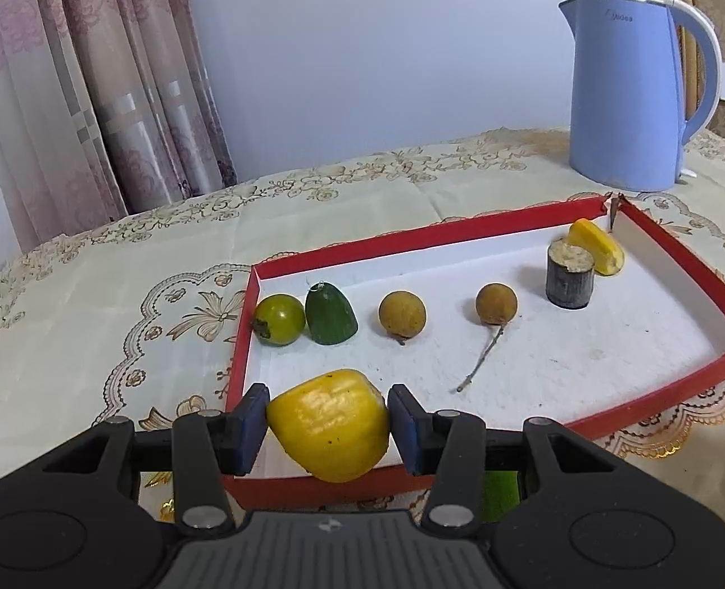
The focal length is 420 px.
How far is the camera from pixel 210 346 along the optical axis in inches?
11.65

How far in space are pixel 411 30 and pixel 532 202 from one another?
842 millimetres

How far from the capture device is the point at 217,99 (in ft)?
3.822

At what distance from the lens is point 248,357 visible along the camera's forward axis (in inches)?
10.27

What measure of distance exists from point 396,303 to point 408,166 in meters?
0.325

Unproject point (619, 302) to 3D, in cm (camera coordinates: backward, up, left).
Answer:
(-26.4, -0.6, -18.7)

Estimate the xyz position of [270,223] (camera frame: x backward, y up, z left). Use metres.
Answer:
(-0.449, 0.078, 0.100)

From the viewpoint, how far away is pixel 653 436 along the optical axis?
0.180 m

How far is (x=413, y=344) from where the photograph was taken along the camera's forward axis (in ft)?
0.874

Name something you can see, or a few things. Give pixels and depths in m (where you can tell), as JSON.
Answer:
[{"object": "green tomato", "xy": [279, 318], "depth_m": 0.267}, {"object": "red tray", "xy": [690, 385]}]

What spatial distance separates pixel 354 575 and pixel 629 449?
0.644ft

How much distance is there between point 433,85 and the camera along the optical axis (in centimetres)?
106.5

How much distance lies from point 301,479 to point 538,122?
3.975ft

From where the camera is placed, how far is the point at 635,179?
1.326ft

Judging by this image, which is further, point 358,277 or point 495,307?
point 358,277

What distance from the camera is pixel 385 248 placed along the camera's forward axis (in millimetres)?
322

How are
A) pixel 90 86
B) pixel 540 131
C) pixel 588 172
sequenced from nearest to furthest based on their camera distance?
1. pixel 588 172
2. pixel 540 131
3. pixel 90 86

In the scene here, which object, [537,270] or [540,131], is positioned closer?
[537,270]
